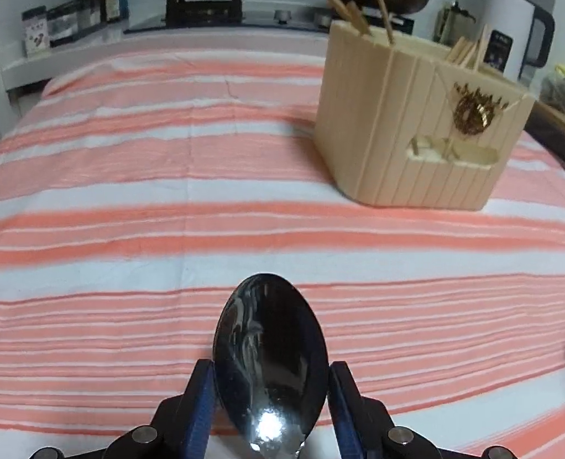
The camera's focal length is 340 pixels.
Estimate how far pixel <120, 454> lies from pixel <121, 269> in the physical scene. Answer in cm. 14.6 centimeters
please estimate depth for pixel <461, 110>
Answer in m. 0.211 meters
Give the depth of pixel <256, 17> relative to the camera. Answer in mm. 740 millimeters
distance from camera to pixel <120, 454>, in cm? 5.9 centimeters
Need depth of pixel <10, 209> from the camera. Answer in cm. 21.9 centimeters
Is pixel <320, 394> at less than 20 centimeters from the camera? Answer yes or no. Yes
